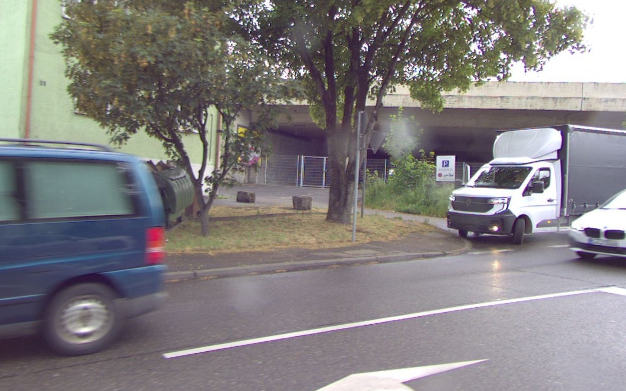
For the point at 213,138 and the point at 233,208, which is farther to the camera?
the point at 213,138

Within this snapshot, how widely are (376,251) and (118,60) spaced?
6.18 metres

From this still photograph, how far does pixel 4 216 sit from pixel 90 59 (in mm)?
5918

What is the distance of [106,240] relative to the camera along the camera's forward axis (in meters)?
4.18

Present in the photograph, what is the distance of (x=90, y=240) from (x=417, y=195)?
20.0 m

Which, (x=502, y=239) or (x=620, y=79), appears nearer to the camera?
(x=502, y=239)

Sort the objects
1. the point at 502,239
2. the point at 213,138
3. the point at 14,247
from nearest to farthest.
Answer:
the point at 14,247
the point at 502,239
the point at 213,138

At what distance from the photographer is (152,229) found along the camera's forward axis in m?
4.49

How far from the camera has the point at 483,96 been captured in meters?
32.8

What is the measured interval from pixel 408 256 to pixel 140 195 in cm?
709

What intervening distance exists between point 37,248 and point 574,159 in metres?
14.8

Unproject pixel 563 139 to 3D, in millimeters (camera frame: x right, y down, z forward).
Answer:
(7022, -1548, 14460)

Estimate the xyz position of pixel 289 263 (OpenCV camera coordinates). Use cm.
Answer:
(-46, 121, 890)

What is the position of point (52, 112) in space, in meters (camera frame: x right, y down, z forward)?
(-8.42, -2.59, 14.52)

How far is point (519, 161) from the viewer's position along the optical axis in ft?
47.6

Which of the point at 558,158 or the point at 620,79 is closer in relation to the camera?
the point at 558,158

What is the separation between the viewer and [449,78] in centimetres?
1554

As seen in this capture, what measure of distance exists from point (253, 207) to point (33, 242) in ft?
35.9

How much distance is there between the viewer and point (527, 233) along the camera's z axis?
14.9 m

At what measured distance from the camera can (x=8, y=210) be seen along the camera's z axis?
3774 mm

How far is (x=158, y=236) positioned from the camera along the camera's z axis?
14.9ft

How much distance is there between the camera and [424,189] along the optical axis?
2325 cm

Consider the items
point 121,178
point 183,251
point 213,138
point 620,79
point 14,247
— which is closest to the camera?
point 14,247
